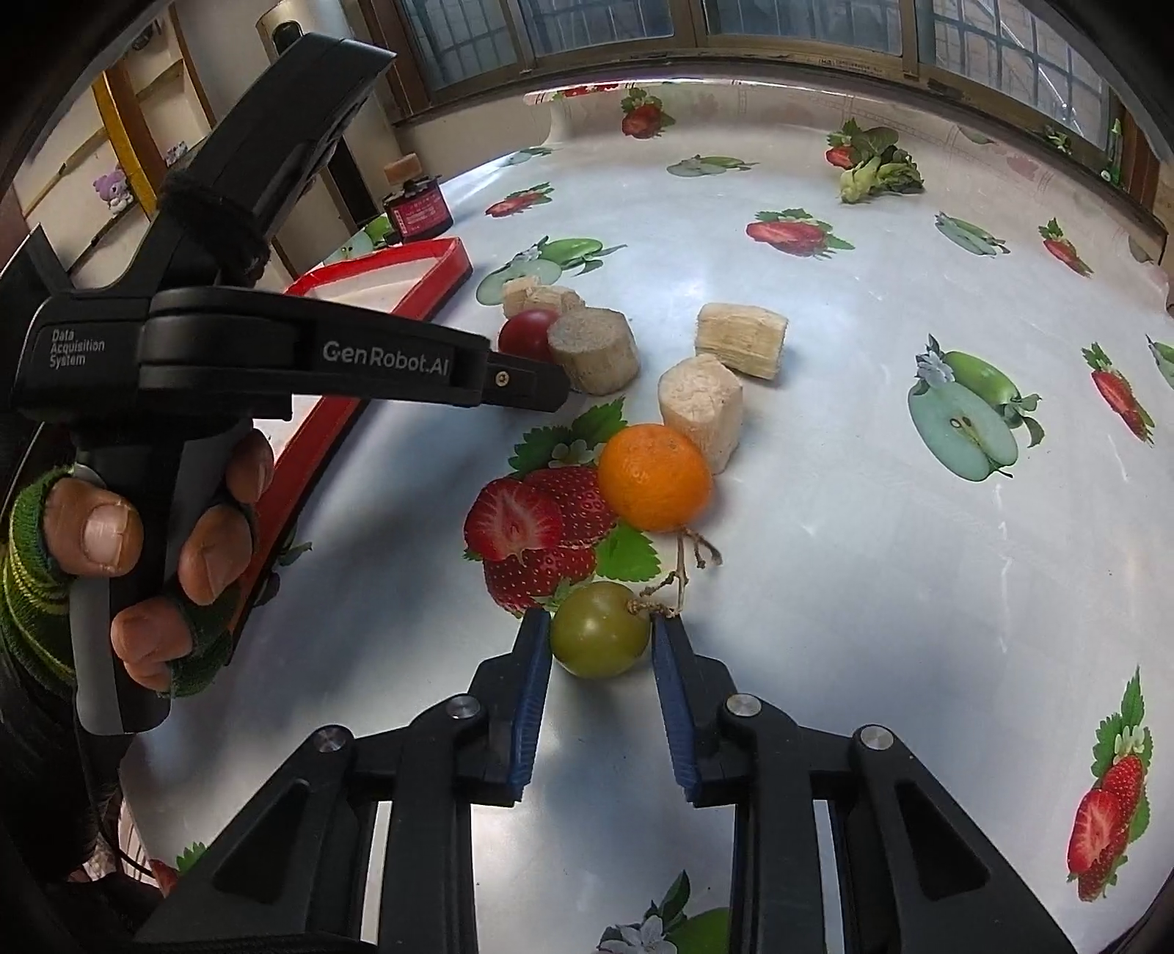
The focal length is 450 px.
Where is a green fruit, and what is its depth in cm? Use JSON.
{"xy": [600, 637], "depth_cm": 11.2}
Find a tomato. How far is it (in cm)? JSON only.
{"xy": [529, 332], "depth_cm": 18.7}
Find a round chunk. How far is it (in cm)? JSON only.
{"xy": [594, 351], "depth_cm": 16.8}
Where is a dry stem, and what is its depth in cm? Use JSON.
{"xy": [686, 561], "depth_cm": 14.4}
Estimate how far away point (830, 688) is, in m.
0.112
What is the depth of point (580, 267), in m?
0.259
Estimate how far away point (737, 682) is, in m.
0.120
